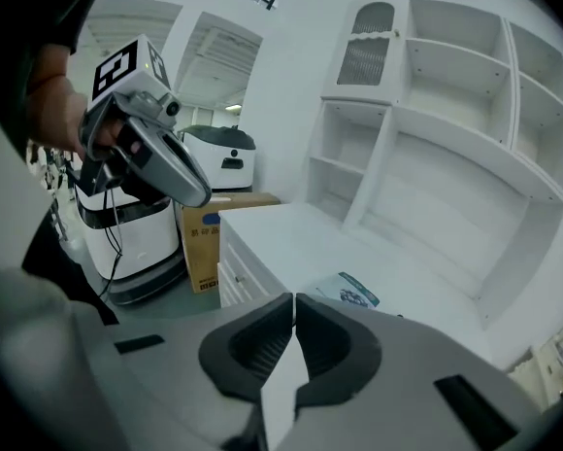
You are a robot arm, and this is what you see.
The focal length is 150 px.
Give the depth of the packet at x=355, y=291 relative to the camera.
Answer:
~29 centimetres.
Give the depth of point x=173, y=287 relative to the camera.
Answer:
~93 centimetres.
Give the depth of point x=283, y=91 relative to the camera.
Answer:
~93 centimetres.
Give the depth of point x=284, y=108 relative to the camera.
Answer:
~96 centimetres.
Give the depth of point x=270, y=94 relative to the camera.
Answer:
~105 centimetres.
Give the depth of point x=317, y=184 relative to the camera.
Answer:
~75 centimetres.
